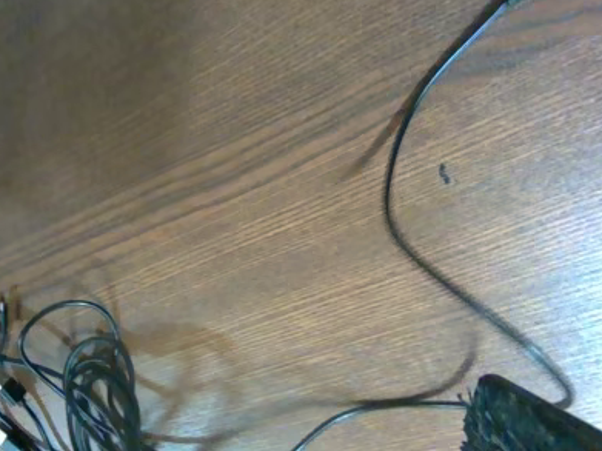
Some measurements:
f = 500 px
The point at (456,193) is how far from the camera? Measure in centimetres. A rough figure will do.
26
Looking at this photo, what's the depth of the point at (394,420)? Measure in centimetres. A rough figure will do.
29
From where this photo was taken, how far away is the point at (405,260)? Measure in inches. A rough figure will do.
11
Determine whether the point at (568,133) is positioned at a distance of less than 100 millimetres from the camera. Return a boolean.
False
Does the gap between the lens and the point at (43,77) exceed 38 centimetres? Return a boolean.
False
